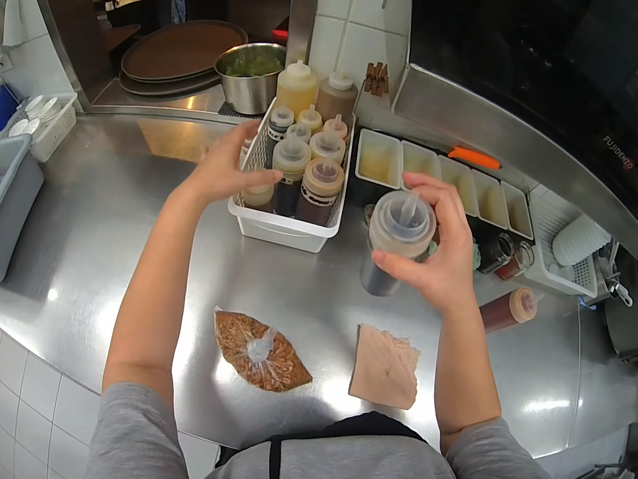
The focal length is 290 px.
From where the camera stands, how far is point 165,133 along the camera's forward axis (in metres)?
0.628

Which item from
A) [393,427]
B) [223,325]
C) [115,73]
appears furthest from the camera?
[115,73]

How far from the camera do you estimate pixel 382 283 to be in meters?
0.374

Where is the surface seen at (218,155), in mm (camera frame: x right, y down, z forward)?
(-116, -100, 321)

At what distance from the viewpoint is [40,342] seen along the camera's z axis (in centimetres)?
35.1

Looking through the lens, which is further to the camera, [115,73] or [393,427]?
[115,73]

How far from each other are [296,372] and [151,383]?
0.227 metres

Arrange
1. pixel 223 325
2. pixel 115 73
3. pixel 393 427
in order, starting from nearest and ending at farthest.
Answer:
pixel 393 427, pixel 223 325, pixel 115 73

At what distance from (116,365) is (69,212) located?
0.524 m

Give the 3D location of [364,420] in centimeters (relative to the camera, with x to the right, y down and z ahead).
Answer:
(5.5, 19.4, 27.4)

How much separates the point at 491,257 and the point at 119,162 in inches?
36.03

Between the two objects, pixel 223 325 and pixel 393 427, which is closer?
pixel 393 427

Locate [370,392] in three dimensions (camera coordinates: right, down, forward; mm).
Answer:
(89, 248, 430)

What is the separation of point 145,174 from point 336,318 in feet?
1.794

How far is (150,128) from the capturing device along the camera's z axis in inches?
24.72

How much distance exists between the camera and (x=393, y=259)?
0.812ft

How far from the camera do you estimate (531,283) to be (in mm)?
598

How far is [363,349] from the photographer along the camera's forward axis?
18.19 inches

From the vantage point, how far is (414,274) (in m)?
0.245

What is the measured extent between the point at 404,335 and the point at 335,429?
286mm

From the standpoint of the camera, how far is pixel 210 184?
0.306 meters

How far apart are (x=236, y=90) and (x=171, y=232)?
45.6 centimetres
